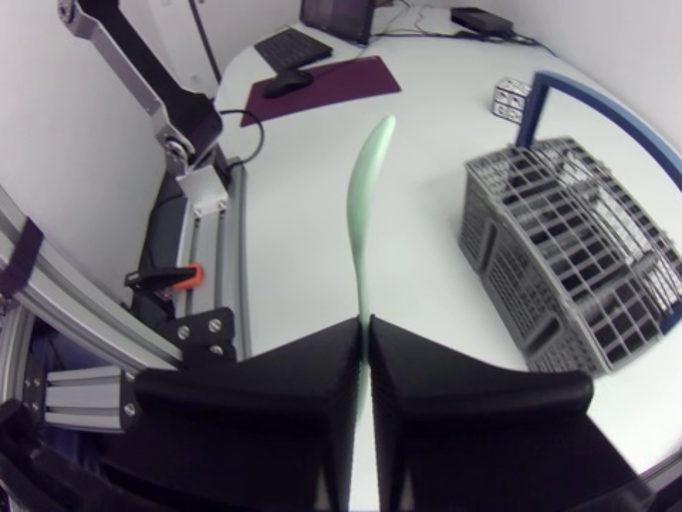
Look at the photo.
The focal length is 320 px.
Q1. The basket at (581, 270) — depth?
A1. Seen from the camera, the basket at (581, 270) lies at a depth of 18.9 centimetres.

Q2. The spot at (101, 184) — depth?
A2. Seen from the camera, the spot at (101, 184) lies at a depth of 137.5 centimetres.

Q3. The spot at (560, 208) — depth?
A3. Seen from the camera, the spot at (560, 208) lies at a depth of 22.4 centimetres.

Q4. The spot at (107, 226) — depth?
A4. Seen from the camera, the spot at (107, 226) lies at a depth of 141.4 centimetres.

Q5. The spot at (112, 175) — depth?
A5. Seen from the camera, the spot at (112, 175) lies at a depth of 147.6 centimetres.

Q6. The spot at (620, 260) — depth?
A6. Seen from the camera, the spot at (620, 260) lies at a depth of 18.1 centimetres.

